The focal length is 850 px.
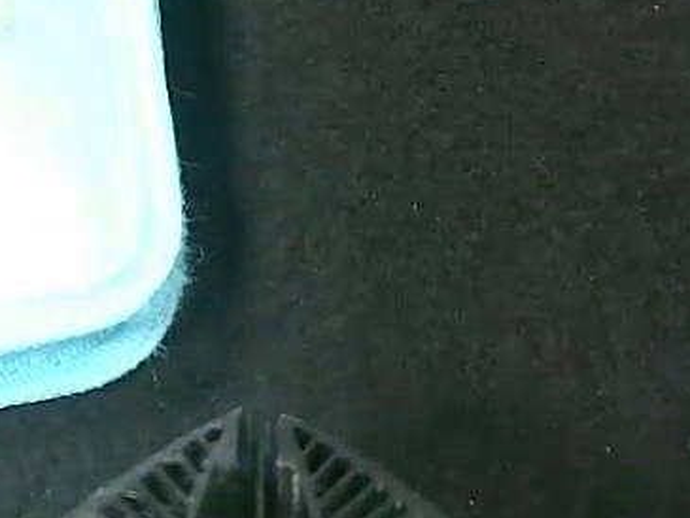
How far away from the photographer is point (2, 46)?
0.728 ft

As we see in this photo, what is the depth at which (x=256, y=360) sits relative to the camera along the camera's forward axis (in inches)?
7.75

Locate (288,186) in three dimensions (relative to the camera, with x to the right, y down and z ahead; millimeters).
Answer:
(-14, -18, 213)

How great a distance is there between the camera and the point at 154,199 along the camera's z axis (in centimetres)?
18.5

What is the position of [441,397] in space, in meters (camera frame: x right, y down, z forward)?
(0.022, 0.032, 0.193)

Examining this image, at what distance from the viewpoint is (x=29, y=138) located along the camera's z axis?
0.212 meters

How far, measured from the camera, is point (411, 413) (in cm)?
19.2

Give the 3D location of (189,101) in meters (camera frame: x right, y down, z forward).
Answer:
(-0.040, -0.041, 0.222)

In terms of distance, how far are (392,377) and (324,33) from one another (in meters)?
0.095

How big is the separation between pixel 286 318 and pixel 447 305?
0.125 feet

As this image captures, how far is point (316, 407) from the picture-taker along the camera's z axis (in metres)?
0.193

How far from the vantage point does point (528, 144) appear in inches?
8.47

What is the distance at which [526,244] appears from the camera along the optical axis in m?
0.206

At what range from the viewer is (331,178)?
0.700 feet

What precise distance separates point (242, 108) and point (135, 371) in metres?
0.073

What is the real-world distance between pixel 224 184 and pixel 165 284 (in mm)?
40

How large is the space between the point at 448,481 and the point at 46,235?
110 mm

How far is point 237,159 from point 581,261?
0.289ft
